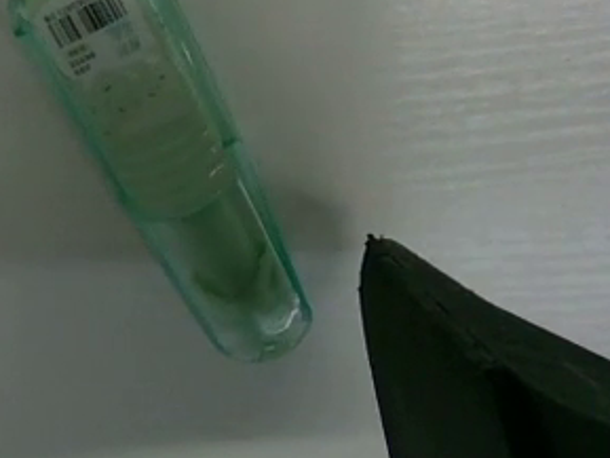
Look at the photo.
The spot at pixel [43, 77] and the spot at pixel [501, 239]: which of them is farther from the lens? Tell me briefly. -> The spot at pixel [501, 239] is deeper.
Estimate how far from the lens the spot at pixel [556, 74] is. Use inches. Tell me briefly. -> Looks like 6.1 inches.
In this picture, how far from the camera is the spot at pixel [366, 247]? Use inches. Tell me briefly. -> About 6.1 inches from the camera.
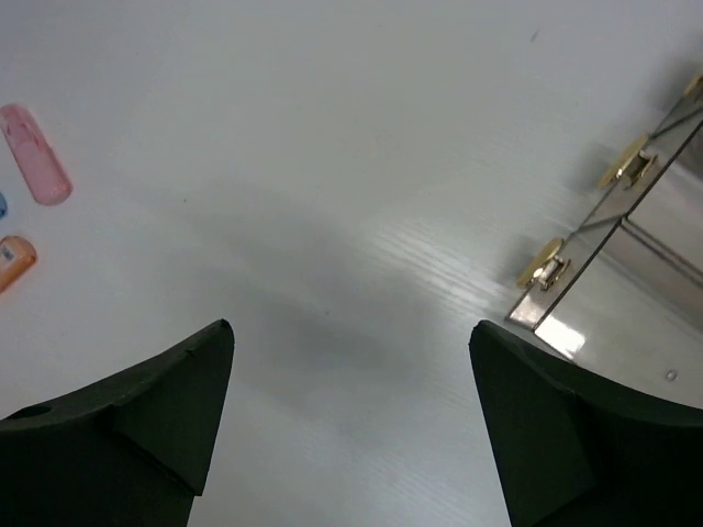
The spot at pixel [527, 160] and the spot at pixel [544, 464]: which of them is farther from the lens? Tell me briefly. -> The spot at pixel [527, 160] is deeper.
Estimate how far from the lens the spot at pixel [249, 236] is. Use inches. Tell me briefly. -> Looks like 12.5 inches.
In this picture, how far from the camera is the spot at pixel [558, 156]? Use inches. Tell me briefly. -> About 11.8 inches from the camera.
